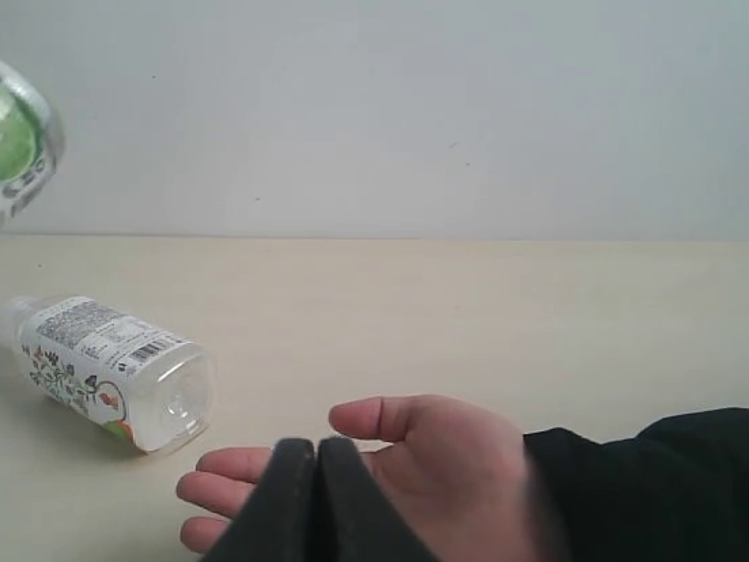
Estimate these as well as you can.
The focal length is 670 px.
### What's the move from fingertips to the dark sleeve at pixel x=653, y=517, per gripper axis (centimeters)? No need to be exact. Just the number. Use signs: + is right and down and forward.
(+11, +7, +8)

